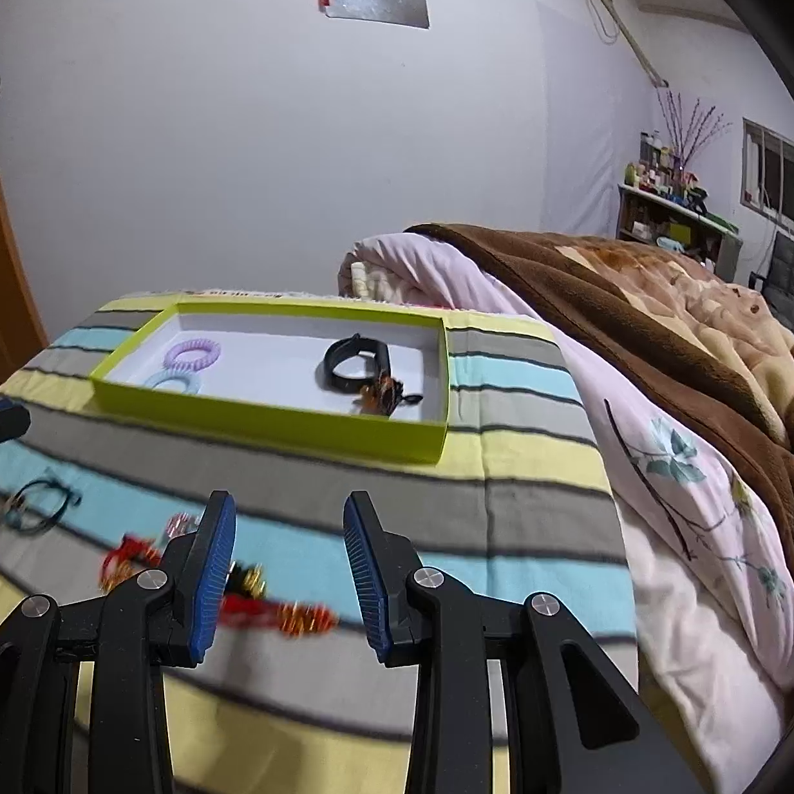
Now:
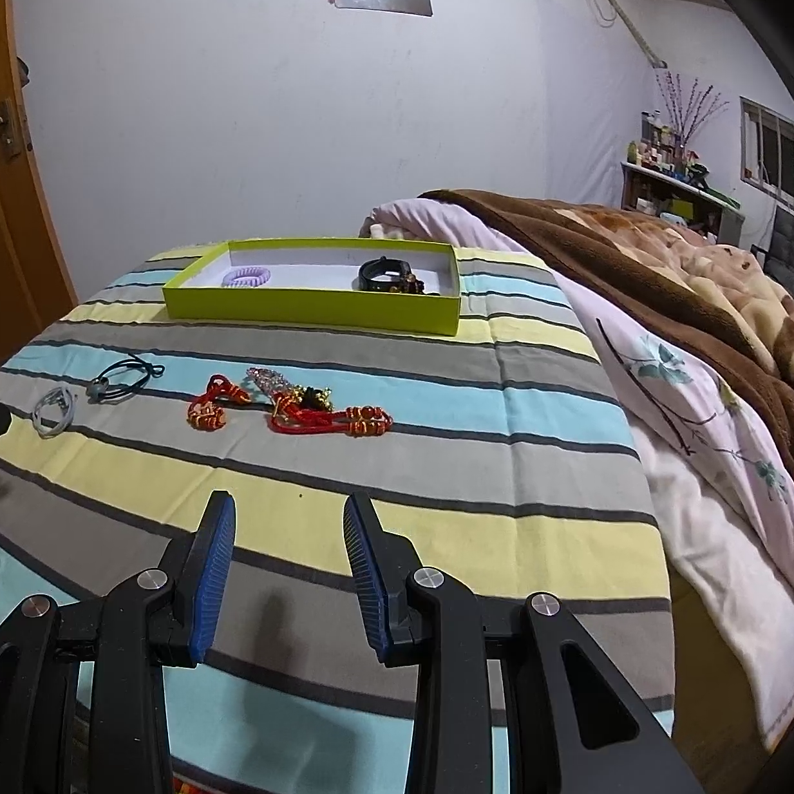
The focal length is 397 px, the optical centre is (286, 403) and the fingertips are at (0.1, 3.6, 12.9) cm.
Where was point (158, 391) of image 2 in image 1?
[73, 530]
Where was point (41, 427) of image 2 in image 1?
out of view
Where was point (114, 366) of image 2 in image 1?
[33, 482]
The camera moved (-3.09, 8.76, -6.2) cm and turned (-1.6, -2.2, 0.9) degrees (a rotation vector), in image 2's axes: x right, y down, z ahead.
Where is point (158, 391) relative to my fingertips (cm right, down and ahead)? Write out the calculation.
Same point in image 1: (73, 530)
Lens distortion: too large to triangulate
Depth ≈ 29.2 cm
Right of the camera ≈ -9.8 cm
Down from the camera ≈ -0.9 cm
Offset = (right, down, depth) - fingertips = (-9.8, -0.9, 29.2) - (0.1, 3.6, 12.9) = (-9.9, -4.5, 16.3) cm
Between the fingers? no
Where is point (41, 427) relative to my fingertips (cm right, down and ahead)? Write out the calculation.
Same point in image 1: out of view, so can't triangulate
Depth ≈ 27.3 cm
Right of the camera ≈ -19.6 cm
Down from the camera ≈ 1.9 cm
Offset = (right, down, depth) - fingertips = (-19.6, 1.9, 27.3) - (0.1, 3.6, 12.9) = (-19.7, -1.7, 14.4) cm
Between the fingers? no
